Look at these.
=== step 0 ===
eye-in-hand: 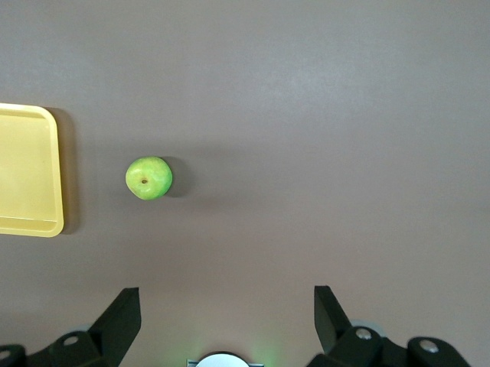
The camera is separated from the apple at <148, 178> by twenty-one inches.
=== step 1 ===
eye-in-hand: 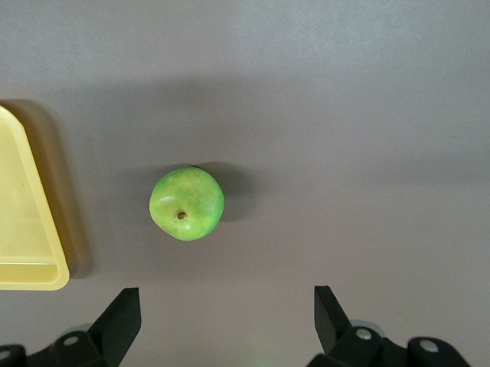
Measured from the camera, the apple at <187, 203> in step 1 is twelve inches away.
